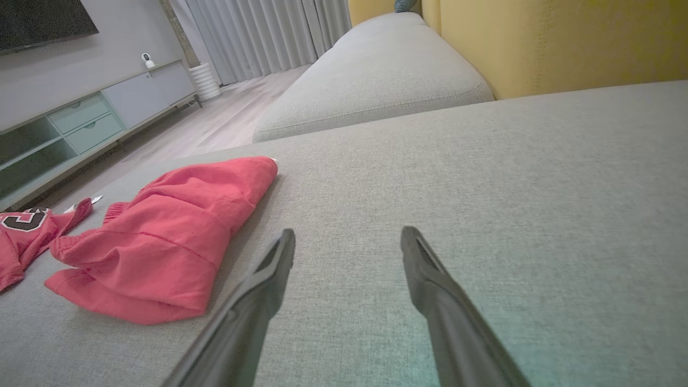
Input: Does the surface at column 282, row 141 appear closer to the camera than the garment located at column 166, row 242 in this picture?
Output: No.
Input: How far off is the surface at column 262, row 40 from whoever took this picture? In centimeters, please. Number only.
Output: 334.5
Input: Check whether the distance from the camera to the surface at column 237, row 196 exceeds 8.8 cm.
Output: Yes.
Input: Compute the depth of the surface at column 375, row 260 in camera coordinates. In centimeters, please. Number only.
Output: 17.4
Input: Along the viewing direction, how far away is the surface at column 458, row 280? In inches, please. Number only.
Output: 5.9
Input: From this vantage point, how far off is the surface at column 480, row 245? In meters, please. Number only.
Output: 0.163
